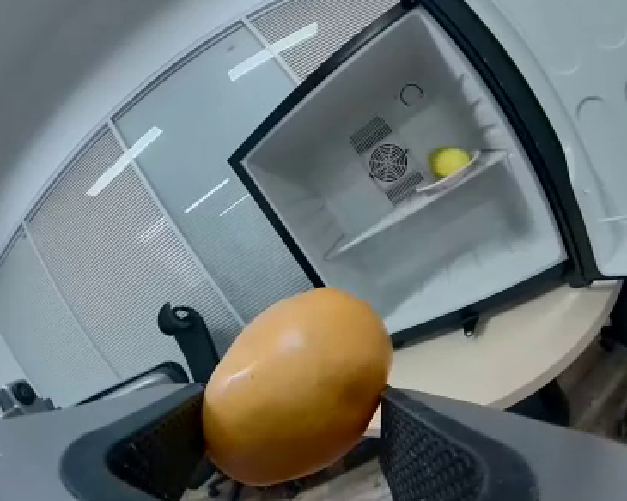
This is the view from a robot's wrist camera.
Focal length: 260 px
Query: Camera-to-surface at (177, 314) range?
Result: ~1.32 m
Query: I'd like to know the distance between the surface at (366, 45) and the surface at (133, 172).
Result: ~1.63 m
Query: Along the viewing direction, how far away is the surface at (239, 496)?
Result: ~1.07 m
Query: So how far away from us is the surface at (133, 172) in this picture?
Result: ~1.39 m
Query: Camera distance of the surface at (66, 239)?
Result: ~1.39 m
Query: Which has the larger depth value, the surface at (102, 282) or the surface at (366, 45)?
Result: The surface at (102, 282)
